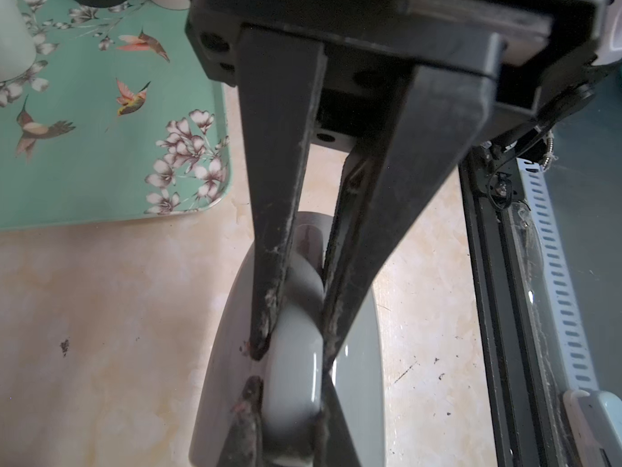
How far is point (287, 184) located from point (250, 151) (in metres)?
0.012

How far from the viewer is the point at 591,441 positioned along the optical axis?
1.045ft

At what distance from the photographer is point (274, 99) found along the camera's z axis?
0.219 feet

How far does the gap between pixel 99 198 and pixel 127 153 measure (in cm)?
5.6

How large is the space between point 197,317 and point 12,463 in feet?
0.536

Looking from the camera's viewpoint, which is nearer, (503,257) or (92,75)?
(92,75)

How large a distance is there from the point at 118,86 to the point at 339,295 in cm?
39.4

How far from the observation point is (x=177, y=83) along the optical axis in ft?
1.180

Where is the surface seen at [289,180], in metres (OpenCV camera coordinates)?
(-0.005, -0.012, 0.072)

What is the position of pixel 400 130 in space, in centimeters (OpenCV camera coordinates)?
(1.9, -2.1, 6.8)

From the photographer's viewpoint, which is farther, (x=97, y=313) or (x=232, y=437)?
(x=97, y=313)

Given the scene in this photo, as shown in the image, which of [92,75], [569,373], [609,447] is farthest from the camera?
[569,373]

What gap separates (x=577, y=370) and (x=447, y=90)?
432 millimetres

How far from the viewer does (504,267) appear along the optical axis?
39.0cm

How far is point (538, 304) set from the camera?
15.02 inches

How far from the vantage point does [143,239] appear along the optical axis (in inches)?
11.51

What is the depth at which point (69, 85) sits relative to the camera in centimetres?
32.0

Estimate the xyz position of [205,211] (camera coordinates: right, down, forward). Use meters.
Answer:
(-0.116, -0.023, 0.319)

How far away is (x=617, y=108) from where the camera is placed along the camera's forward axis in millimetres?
561

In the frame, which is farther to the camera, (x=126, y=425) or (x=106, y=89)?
(x=106, y=89)

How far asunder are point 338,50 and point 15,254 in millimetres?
347

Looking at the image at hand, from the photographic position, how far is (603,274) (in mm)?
423

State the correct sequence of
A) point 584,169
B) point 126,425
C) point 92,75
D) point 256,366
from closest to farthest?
point 256,366 → point 126,425 → point 92,75 → point 584,169
